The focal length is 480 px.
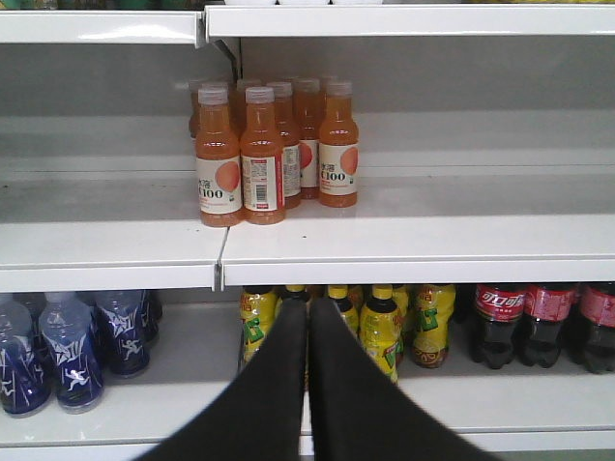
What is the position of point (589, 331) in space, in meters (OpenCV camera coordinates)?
(0.484, 0.174, 0.838)

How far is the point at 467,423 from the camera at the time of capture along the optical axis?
759 mm

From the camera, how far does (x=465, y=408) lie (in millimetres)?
787

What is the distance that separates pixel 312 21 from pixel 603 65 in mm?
642

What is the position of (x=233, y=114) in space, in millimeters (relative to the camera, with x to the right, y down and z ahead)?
(-107, -168, 689)

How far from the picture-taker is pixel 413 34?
48.8cm

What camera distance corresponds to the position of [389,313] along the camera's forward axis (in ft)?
2.407

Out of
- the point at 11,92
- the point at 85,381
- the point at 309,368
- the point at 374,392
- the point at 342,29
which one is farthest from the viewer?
the point at 11,92

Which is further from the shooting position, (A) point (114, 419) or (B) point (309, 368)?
(A) point (114, 419)

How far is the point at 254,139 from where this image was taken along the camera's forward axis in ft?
2.204

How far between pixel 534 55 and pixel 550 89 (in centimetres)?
7.1

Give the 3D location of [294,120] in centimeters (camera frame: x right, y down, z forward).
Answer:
(-2.1, -17.2, 74.3)

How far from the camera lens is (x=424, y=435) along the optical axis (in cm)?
6.5

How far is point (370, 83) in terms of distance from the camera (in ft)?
2.826

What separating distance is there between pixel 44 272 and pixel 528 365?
79.5cm

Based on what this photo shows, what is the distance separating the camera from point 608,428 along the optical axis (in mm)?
755

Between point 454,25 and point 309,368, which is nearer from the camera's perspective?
point 309,368

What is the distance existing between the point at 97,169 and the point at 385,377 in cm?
92.4

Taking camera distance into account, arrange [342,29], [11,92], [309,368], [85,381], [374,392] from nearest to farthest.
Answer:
1. [374,392]
2. [309,368]
3. [342,29]
4. [85,381]
5. [11,92]

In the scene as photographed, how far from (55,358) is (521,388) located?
2.471ft

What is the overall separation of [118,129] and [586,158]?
882 millimetres

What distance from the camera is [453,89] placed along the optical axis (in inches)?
34.16

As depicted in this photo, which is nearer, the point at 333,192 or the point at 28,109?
the point at 333,192
